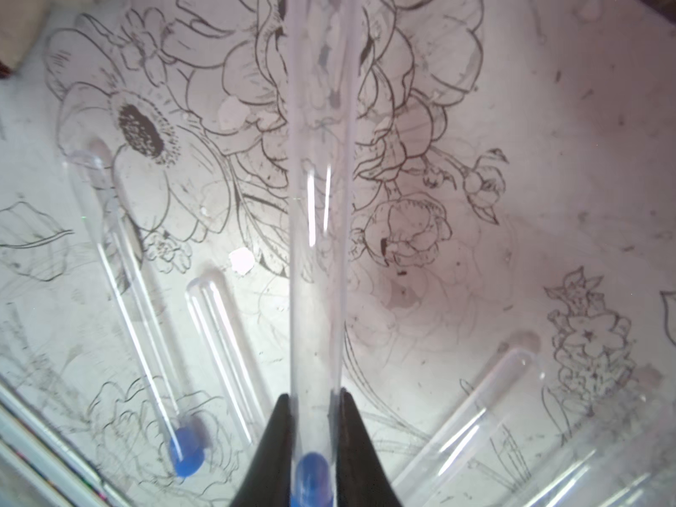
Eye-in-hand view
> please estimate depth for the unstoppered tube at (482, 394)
That's 0.132 m.
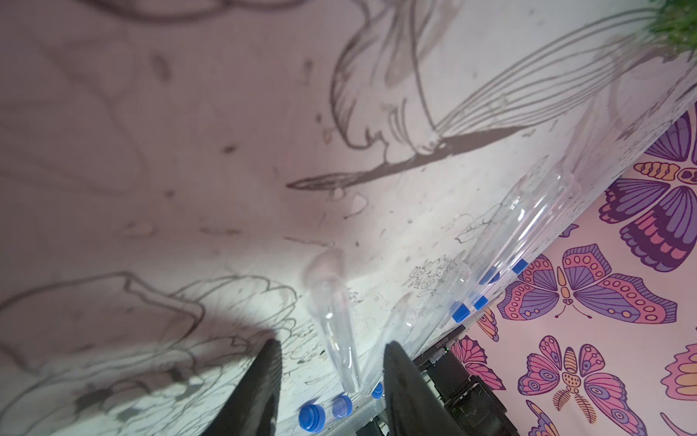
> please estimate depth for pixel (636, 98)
That's 0.184 m.
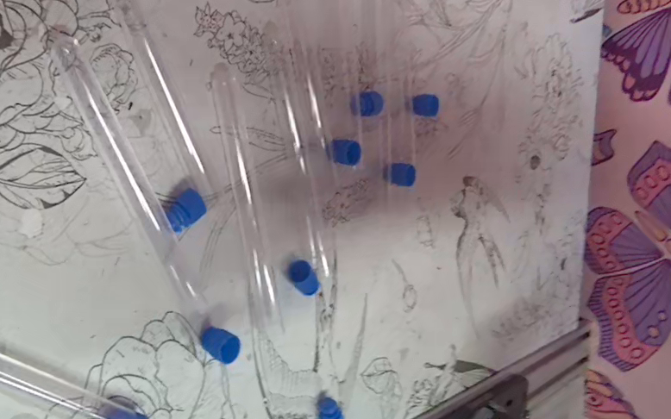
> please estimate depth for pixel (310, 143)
That's 0.374 m.
